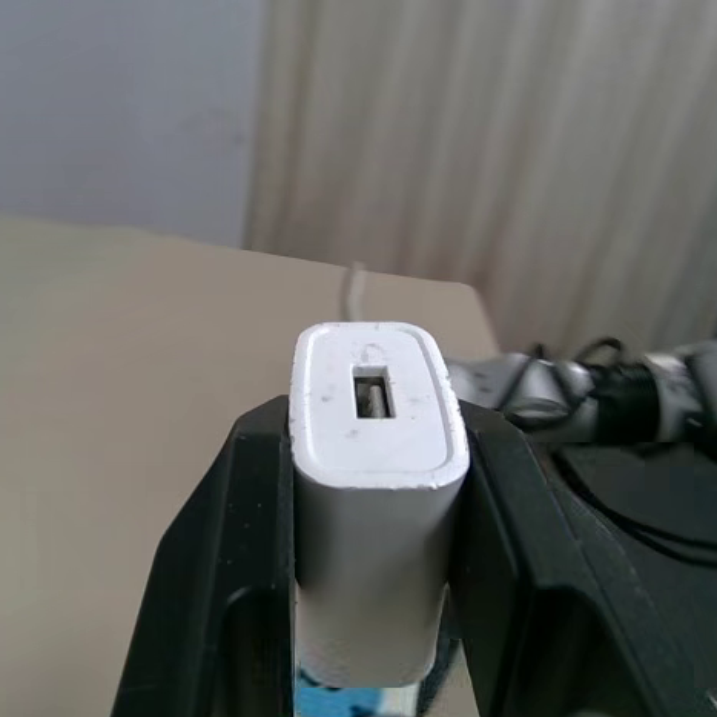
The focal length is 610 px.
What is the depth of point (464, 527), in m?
0.075
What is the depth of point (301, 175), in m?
1.277
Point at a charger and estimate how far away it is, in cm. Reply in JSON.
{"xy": [372, 508], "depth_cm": 7.1}
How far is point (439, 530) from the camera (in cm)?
7.5
